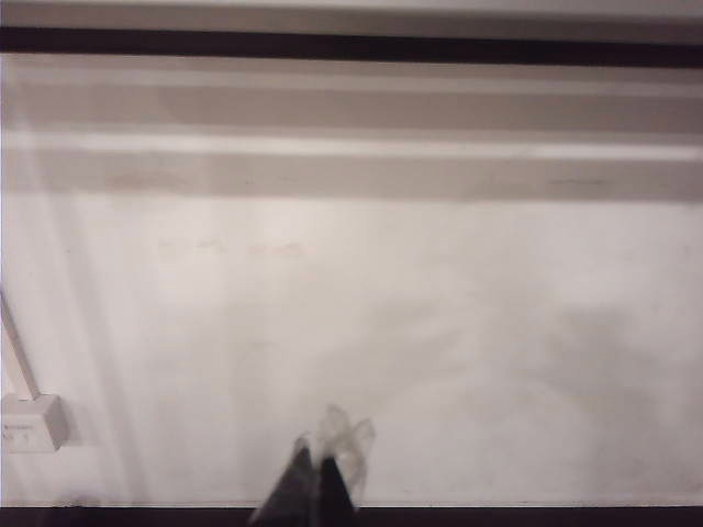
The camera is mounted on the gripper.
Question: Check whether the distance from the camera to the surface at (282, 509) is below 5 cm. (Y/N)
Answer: N

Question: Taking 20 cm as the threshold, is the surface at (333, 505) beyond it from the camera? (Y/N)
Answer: N

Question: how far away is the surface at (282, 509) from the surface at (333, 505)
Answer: ~0.8 cm

